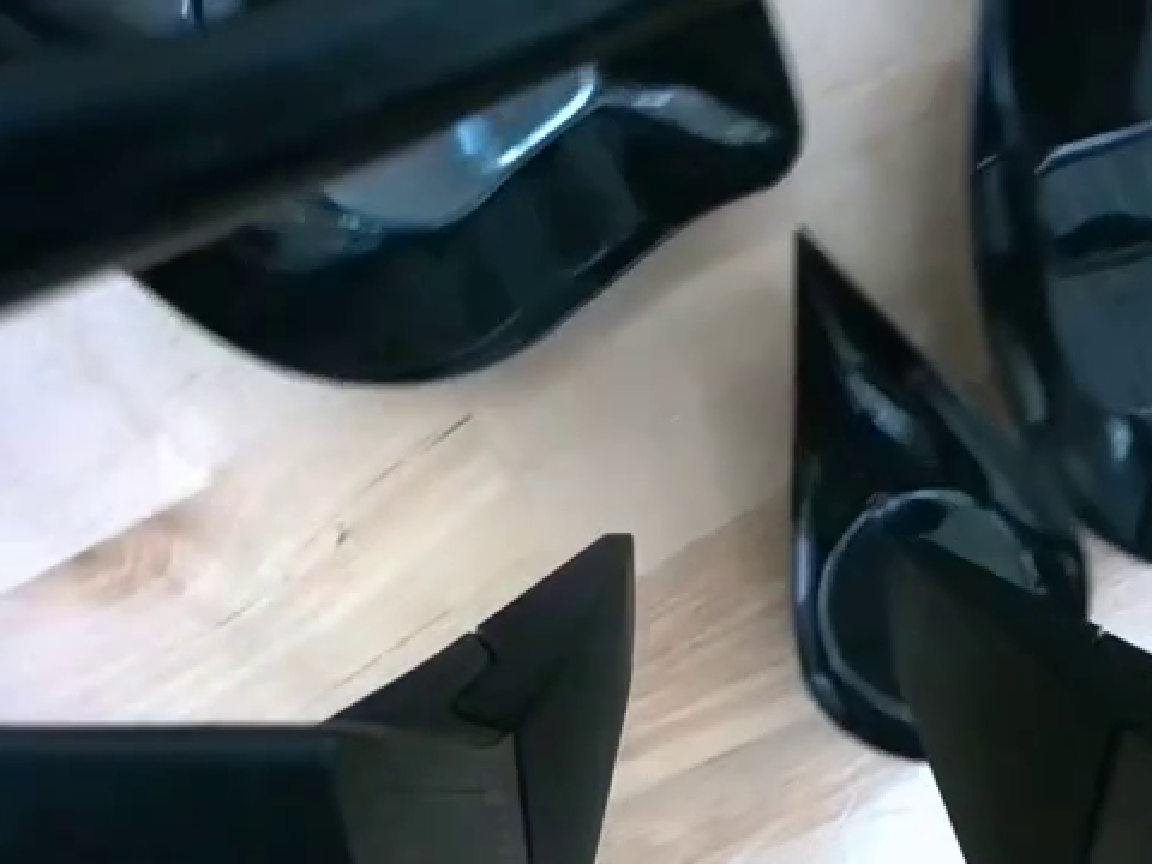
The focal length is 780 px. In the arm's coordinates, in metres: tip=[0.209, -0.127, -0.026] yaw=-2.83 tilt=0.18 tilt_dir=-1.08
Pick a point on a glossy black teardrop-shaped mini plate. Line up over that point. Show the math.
Glossy black teardrop-shaped mini plate: pixel (910, 469)
Going straight down, the gripper lands at: (759, 531)
Error right in the picture ≈ 0.022 m
Error up in the picture ≈ 0.013 m
Picture right, in the arm's axes = (cos(yaw), sin(yaw)) = (cos(-2.83), sin(-2.83)) = (-0.952, -0.307)
Picture up, in the arm's axes = (-sin(yaw), cos(yaw)) = (0.307, -0.952)
Move = error right × picture right + error up × picture up = 0.022 × (-0.952, -0.307) + 0.013 × (0.307, -0.952) = (-0.017, -0.019) m
Goal = tip + move = (0.209, -0.127) + (-0.017, -0.019) = (0.192, -0.146) m
Distance to move = √((-0.017)² + (-0.019)²) = 0.025 m
Already lined up (within 0.02 m)? 0.025 ≥ 0.02, so no
